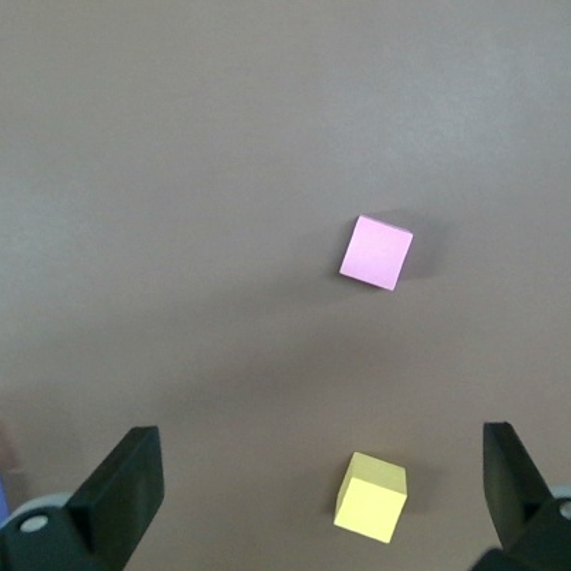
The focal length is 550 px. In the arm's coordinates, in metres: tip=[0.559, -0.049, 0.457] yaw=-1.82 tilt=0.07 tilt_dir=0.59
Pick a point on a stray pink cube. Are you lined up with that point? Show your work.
Stray pink cube: at (378, 253)
Spot straight below the gripper: (364, 263)
Offset right in the image ≈ 0.014 m
Offset up in the image ≈ 0.010 m
Image right, in the arm's axes = (cos(yaw), sin(yaw)) = (cos(-1.82), sin(-1.82)) = (-0.247, -0.969)
Image up, in the arm's axes = (-sin(yaw), cos(yaw)) = (0.969, -0.247)
Move = offset right × image right + offset up × image up = 0.014 × (-0.247, -0.969) + 0.010 × (0.969, -0.247) = (0.006, -0.016) m
New position = tip + move = (0.559, -0.049) + (0.006, -0.016) = (0.565, -0.065) m
Length of the move = √(0.006² + (-0.016)²) = 0.017 m
Lined up (within 0.02 m)? 0.017 < 0.02, so yes
